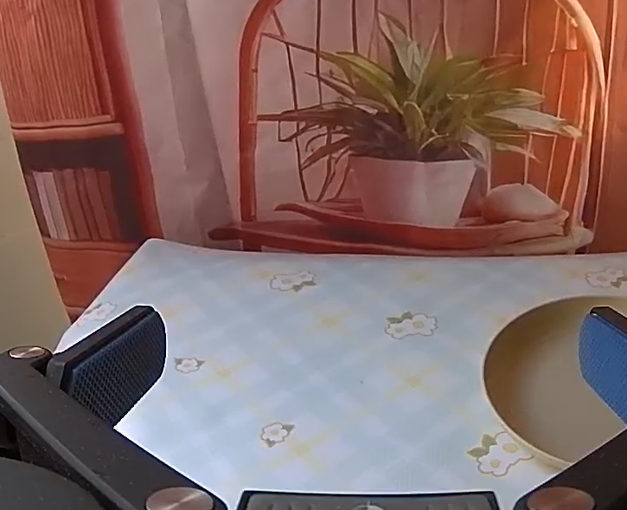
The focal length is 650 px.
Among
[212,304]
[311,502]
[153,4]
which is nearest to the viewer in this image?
[311,502]

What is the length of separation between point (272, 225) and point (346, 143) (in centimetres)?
14.7

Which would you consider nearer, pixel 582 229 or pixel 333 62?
pixel 333 62

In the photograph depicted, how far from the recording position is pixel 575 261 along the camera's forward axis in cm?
61.6

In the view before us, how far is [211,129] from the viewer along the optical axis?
734mm

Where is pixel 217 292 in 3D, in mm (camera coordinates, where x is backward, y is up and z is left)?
(-630, -37, 94)

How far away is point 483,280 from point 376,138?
20.4 centimetres

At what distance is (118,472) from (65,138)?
0.770 metres

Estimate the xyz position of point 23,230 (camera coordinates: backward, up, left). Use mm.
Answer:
(-1017, 27, 488)

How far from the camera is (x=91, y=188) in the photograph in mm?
794

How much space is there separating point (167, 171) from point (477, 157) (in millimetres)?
366

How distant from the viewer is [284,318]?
58.6 cm

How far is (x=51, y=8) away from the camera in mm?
675

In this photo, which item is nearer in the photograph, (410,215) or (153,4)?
(153,4)

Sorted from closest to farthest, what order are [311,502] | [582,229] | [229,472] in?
[311,502]
[229,472]
[582,229]

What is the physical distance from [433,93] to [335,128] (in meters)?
0.115

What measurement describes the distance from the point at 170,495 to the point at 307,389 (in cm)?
44.2

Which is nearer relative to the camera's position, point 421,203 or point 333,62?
point 333,62

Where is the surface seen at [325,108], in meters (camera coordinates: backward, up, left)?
(-0.696, 0.159, -0.012)

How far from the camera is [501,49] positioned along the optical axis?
62.4 cm

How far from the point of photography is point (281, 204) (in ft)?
2.550

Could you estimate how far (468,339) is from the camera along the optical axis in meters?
0.530

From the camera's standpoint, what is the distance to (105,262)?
2.786ft
